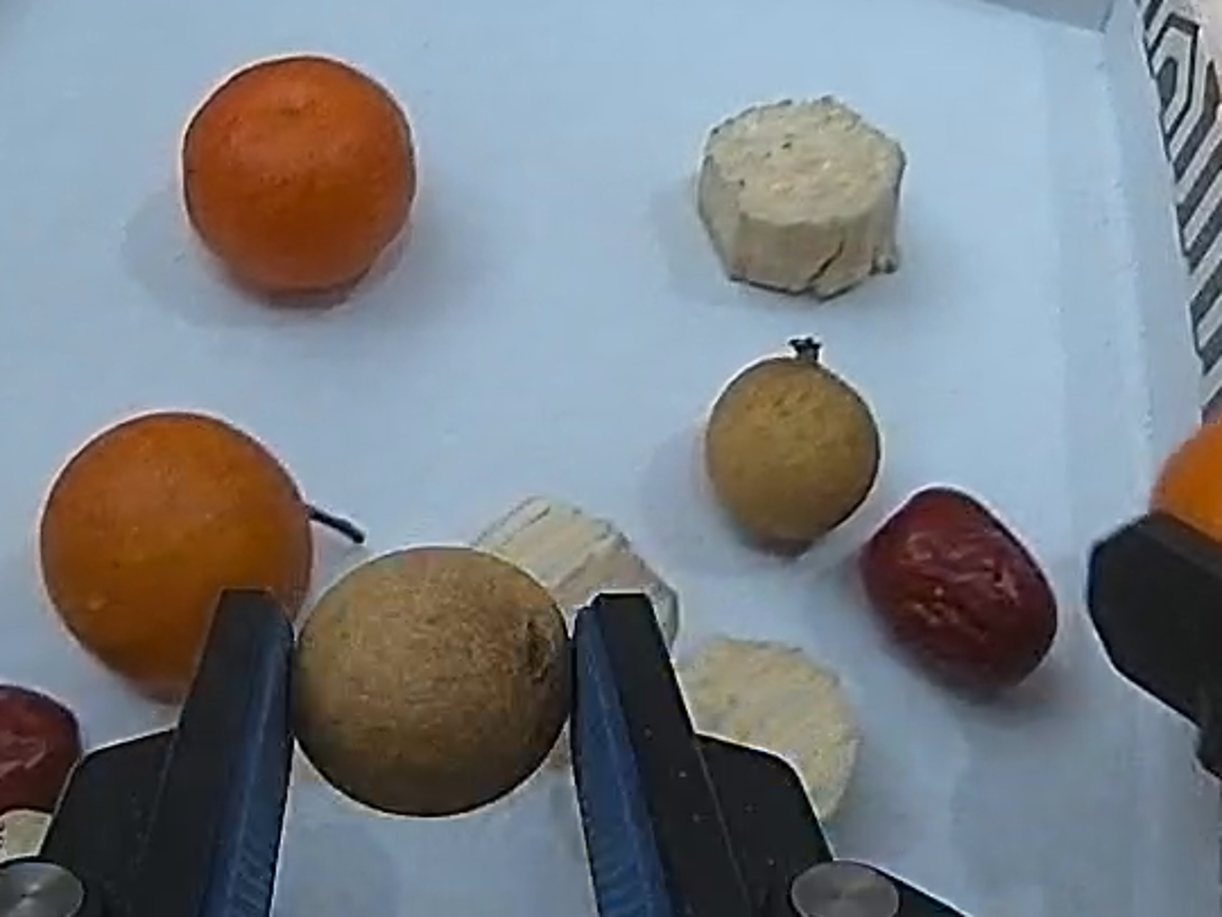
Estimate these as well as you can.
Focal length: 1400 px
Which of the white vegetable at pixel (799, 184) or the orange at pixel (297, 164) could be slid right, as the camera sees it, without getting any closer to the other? The white vegetable.
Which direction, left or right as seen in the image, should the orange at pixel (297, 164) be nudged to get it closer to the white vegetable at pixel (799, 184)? Right.
